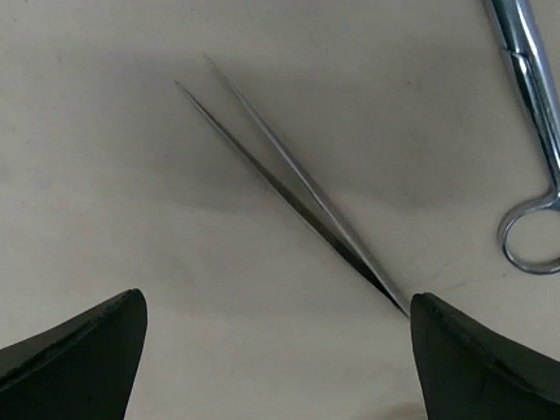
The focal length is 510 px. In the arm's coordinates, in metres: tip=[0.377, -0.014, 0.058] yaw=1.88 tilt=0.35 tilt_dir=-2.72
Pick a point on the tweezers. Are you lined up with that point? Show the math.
Tweezers: pixel (356, 259)
Spot straight below the gripper: (288, 232)
Error right in the picture: about 0.026 m
Error up in the picture: about -0.011 m
Picture right, in the arm's axes = (cos(yaw), sin(yaw)) = (cos(1.88), sin(1.88)) = (-0.304, 0.953)
Picture up, in the arm's axes = (-sin(yaw), cos(yaw)) = (-0.953, -0.304)
Move = error right * picture right + error up * picture up = 0.026 * (-0.304, 0.953) + (-0.011) * (-0.953, -0.304) = (0.003, 0.028) m
Target = tip + move = (0.377, -0.014) + (0.003, 0.028) = (0.380, 0.014) m
Distance to move = sqrt(0.003^2 + 0.028^2) = 0.028 m
Lined up (within 0.02 m)? 0.028 >= 0.02, so no
